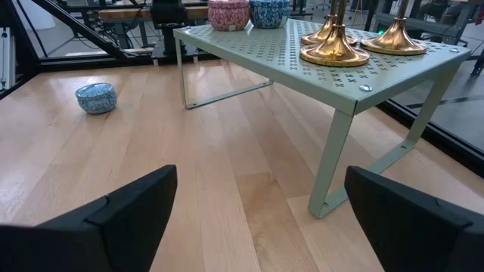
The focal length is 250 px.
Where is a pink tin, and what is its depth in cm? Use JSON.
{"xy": [229, 15], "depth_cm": 35.0}
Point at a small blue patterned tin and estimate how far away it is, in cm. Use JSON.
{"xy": [96, 94], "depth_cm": 41.6}
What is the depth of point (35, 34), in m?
0.639
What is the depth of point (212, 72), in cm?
61.3
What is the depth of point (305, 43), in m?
0.292
